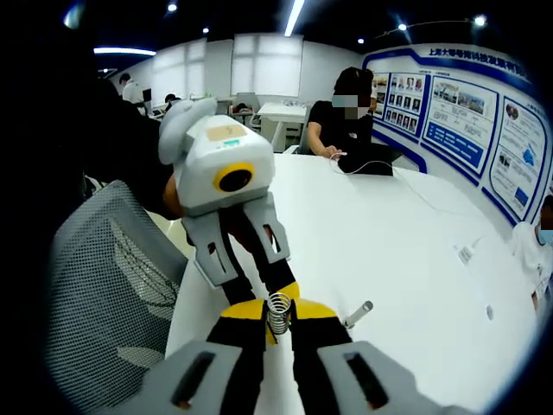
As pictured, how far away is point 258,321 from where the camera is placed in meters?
0.075

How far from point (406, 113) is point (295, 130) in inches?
94.28

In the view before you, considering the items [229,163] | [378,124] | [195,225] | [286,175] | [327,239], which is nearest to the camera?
[229,163]

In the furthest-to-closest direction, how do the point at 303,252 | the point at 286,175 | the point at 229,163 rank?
the point at 286,175 > the point at 303,252 > the point at 229,163

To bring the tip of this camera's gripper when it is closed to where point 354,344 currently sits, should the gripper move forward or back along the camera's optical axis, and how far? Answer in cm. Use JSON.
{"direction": "back", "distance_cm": 7.4}

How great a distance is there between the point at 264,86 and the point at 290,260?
450.9 cm

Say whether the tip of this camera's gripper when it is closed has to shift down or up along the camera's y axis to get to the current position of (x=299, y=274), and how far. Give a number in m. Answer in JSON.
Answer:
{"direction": "down", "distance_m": 0.026}

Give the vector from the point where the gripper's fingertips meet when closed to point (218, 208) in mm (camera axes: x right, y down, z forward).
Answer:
(-55, -66, 21)

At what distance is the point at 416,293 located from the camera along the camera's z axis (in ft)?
0.709

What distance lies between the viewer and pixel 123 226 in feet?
0.561

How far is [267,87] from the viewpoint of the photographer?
11.710ft

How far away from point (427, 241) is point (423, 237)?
15 millimetres

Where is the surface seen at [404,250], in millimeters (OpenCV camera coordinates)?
(248, 73, 295)

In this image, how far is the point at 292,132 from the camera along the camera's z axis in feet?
12.200

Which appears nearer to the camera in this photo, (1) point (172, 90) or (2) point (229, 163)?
(2) point (229, 163)

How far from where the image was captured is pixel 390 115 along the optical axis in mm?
2630

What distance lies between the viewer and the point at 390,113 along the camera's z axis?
2617 mm

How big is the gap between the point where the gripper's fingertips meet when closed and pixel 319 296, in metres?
0.121

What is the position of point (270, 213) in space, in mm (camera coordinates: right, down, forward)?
(-8, 0, 167)

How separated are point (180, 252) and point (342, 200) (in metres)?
0.364

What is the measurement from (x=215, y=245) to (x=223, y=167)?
66 mm

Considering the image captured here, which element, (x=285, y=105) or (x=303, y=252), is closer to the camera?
(x=303, y=252)

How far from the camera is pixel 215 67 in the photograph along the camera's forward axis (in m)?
3.112

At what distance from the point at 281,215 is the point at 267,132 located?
2.581 m

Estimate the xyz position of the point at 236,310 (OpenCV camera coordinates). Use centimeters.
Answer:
(-2.2, 5.0, 8.2)

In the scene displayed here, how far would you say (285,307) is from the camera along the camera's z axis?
0.378 ft

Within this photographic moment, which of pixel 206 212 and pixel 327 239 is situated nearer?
pixel 206 212
